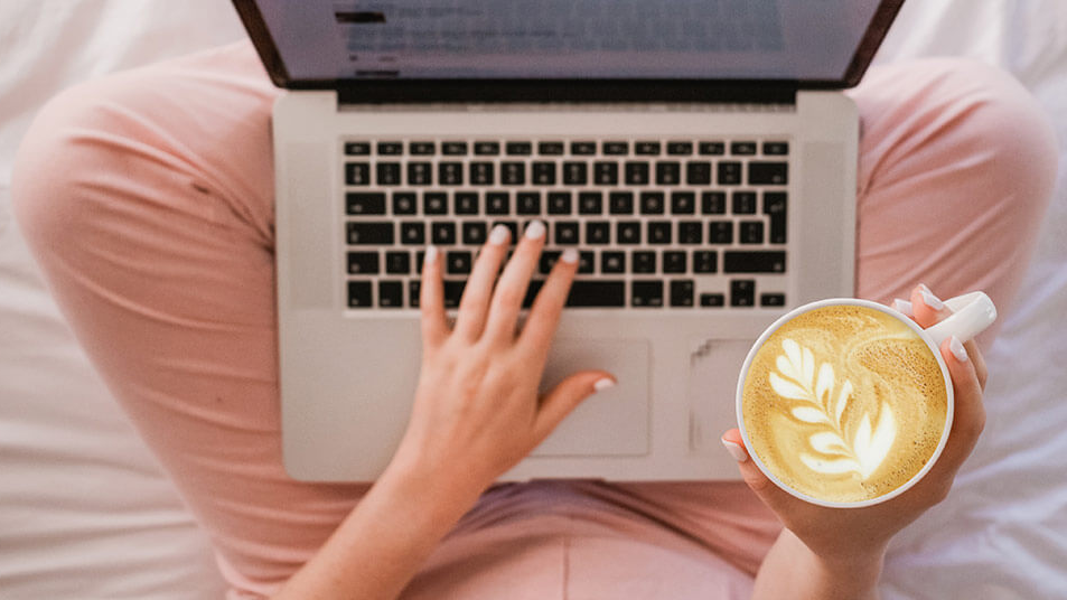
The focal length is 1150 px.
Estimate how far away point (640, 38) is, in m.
0.653
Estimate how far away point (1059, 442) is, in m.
0.799
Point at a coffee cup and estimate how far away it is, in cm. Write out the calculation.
Location: (852, 399)
Opposite edges: (750, 453), (994, 313)
Apparent span = sqrt((994 - 750)^2 + (453 - 313)^2) = 281 px
Actual span: about 12.6 cm
Depth = focal length * actual span / apparent span = 1150 * 12.6 / 281 = 51.6 cm
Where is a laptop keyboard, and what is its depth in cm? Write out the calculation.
Location: (581, 207)
Opposite edges: (345, 212), (784, 222)
Apparent span = sqrt((784 - 345)^2 + (222 - 212)^2) = 439 px
Actual span: about 26.2 cm
Depth = focal length * actual span / apparent span = 1150 * 26.2 / 439 = 68.6 cm
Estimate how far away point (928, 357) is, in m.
0.507
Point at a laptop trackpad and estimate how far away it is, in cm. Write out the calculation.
Location: (606, 405)
Opposite edges: (593, 453), (610, 340)
Apparent span = sqrt((610 - 593)^2 + (453 - 340)^2) = 114 px
Actual span: about 7.1 cm
Depth = focal length * actual span / apparent span = 1150 * 7.1 / 114 = 71.6 cm
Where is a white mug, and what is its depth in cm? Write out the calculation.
Location: (932, 336)
Opposite edges: (748, 451), (994, 307)
Apparent span = sqrt((994 - 748)^2 + (451 - 307)^2) = 285 px
Actual span: about 12.6 cm
Depth = focal length * actual span / apparent span = 1150 * 12.6 / 285 = 50.8 cm
